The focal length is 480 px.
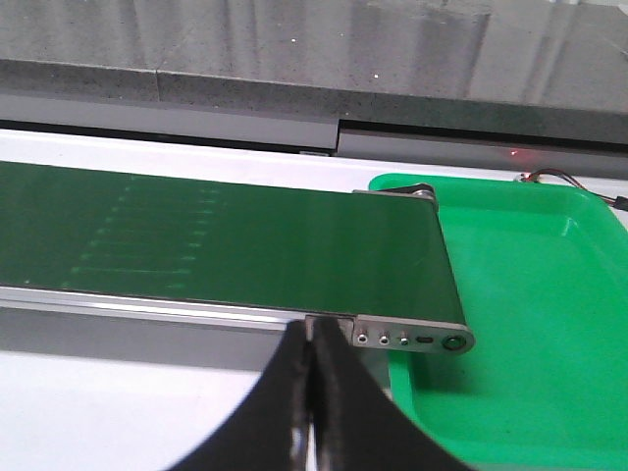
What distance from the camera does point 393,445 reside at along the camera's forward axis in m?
0.066

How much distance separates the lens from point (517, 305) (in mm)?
439

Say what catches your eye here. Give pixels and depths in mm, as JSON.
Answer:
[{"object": "green tray", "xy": [510, 295], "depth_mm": 450}]

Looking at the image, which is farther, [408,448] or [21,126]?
[21,126]

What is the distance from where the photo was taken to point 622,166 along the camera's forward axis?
0.628 metres

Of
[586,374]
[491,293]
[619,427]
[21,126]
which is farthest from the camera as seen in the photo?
[21,126]

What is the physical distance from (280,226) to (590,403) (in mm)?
269

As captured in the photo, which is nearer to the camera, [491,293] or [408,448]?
[408,448]

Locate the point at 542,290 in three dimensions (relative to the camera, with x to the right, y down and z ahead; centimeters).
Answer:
(21.7, 6.3, 45.8)

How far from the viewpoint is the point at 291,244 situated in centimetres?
38.0

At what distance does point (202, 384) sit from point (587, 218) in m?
0.438

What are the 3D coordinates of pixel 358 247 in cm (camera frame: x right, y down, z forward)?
(3.8, 1.9, 38.3)

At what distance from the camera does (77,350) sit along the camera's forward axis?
14.59 inches

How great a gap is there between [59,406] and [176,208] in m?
0.166

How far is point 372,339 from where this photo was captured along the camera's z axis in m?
0.330

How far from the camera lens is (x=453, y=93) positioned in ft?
1.917

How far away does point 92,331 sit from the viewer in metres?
0.382

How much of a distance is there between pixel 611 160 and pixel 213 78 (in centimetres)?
51.0
